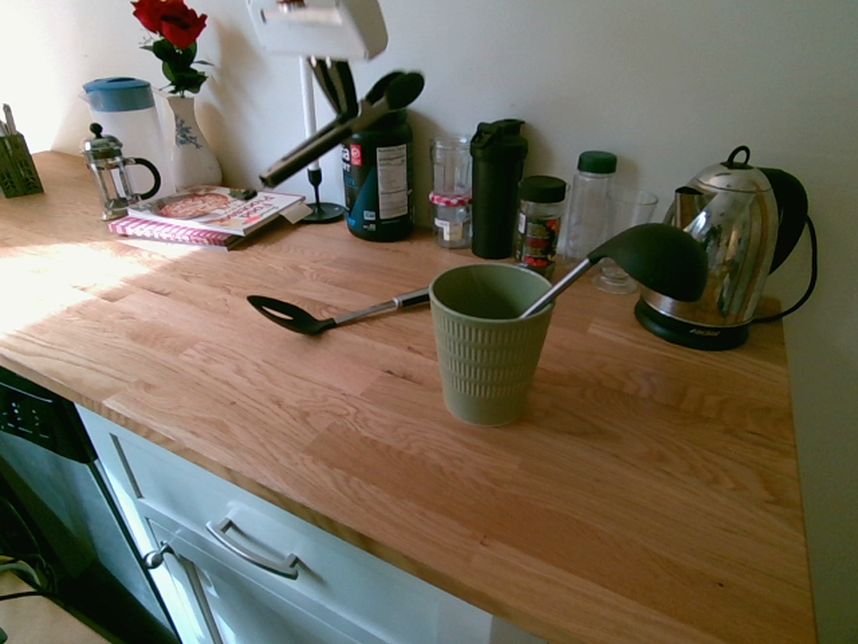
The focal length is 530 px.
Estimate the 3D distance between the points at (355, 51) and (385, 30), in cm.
3.9
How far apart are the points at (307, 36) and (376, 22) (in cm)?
9.9
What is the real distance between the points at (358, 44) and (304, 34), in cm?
9.0
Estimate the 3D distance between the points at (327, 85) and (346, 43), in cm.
9.3
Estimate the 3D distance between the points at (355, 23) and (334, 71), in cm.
9.9
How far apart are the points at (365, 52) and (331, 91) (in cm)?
11.2
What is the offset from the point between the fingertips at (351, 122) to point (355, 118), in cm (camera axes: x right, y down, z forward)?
0.6, -0.3, -0.7
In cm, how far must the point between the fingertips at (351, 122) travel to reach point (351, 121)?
1.1
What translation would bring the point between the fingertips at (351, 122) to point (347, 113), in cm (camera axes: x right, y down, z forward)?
-0.2, -0.3, -2.3
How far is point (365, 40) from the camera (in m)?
0.560
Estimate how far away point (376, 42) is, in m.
0.570
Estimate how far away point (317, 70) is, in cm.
65.7
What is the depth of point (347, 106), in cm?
67.8
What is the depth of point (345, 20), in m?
0.553
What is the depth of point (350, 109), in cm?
68.4
